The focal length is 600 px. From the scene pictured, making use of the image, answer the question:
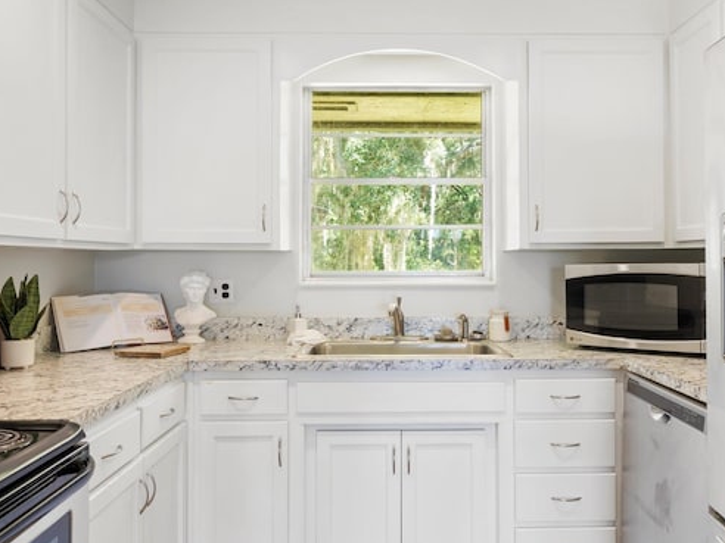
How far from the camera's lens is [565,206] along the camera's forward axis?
249cm

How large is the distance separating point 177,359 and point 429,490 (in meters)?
1.04

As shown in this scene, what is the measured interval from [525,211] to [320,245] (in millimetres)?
1009

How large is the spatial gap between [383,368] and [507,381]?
0.46 meters

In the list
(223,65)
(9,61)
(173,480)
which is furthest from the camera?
(223,65)

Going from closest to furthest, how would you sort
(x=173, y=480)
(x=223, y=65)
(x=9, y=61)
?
(x=9, y=61)
(x=173, y=480)
(x=223, y=65)

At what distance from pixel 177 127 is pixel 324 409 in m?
1.32

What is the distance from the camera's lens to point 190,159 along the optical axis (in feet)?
8.40

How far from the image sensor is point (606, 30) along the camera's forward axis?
250 centimetres

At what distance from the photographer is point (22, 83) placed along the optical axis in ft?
5.86

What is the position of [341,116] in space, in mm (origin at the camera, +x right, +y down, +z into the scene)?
(-103, -759, 2952)

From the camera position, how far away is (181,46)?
2.55 meters

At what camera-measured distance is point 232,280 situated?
9.30 ft

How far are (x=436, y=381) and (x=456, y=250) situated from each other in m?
0.89

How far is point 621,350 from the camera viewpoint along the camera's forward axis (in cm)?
229

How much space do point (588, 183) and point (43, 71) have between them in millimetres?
2030

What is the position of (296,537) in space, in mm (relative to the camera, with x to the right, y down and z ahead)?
(-238, 979, 2247)

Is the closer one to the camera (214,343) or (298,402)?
(298,402)

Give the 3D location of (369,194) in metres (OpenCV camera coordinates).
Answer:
(0.03, -0.38, 2.96)

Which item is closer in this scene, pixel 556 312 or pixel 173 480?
pixel 173 480

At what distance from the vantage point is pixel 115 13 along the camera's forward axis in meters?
2.40

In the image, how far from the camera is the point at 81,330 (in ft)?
8.03
